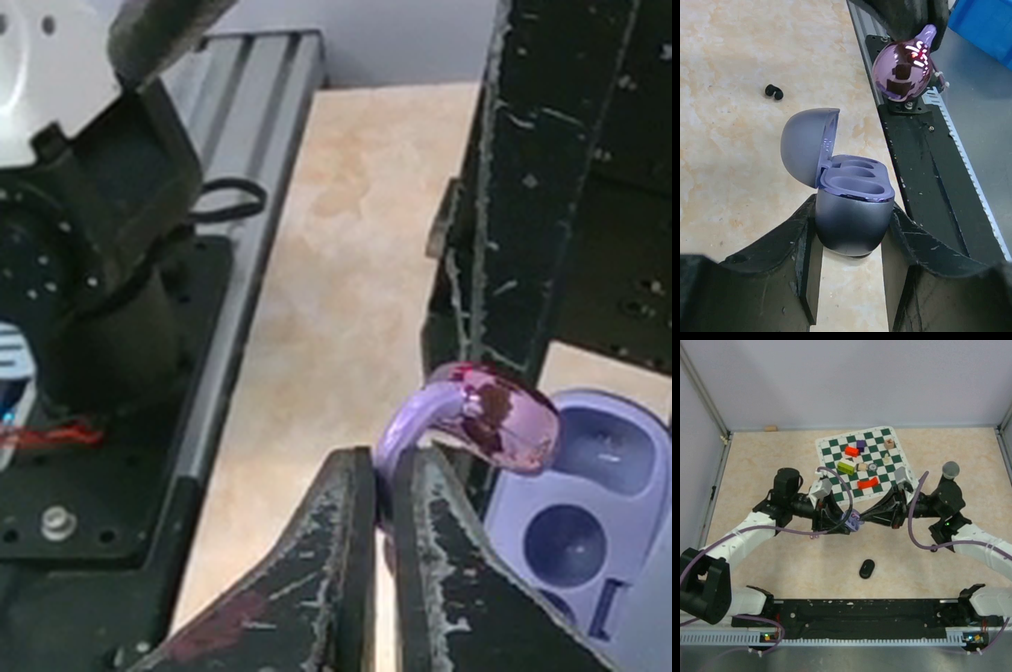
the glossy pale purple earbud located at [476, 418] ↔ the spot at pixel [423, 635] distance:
0.063 m
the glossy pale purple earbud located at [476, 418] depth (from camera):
0.153 m
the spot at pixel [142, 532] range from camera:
0.508 m
